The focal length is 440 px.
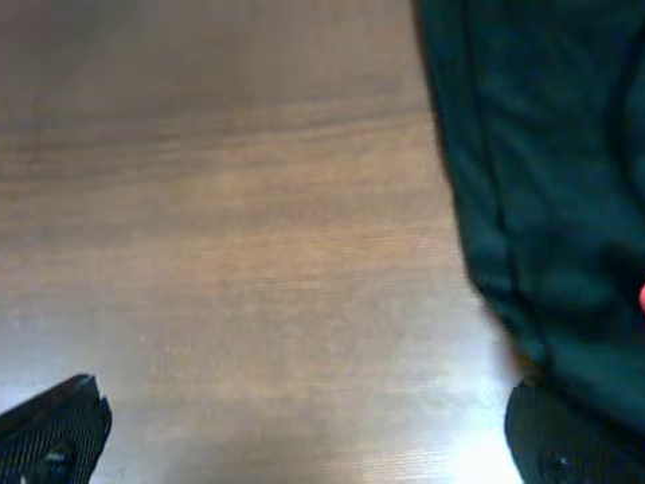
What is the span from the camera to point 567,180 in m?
0.292

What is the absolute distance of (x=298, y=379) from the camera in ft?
1.007

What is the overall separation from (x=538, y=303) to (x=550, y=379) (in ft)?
0.150

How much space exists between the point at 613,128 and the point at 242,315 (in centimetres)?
28.0

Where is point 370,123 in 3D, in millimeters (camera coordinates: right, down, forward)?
(34, -85, 312)

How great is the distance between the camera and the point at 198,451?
1.020ft

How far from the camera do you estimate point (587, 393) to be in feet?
0.828

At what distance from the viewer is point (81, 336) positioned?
12.80 inches

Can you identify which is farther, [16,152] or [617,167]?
[16,152]

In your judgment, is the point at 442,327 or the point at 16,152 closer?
the point at 442,327

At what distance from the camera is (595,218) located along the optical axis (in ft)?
0.944

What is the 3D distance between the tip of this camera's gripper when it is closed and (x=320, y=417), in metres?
0.227

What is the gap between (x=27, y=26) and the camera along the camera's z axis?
1.142 ft

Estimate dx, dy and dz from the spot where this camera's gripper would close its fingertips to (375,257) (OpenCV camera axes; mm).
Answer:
(41, -24, 212)

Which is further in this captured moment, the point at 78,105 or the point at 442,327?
the point at 78,105

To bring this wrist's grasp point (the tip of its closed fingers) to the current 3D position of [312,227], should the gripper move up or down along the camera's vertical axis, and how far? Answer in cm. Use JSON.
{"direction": "up", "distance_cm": 4.5}

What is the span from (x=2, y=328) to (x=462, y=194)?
14.34 inches

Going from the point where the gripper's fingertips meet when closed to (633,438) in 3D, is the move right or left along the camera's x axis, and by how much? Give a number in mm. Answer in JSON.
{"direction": "right", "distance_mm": 51}

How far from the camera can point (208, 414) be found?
31.2 centimetres

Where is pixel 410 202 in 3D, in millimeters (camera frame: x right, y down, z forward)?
(61, -28, 306)

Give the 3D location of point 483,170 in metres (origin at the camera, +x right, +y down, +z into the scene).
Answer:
(0.108, -0.049, 0.298)

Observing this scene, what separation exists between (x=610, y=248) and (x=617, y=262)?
0.033ft

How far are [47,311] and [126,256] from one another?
78 mm

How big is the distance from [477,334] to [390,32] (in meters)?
0.220

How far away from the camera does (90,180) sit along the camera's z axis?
33.2cm
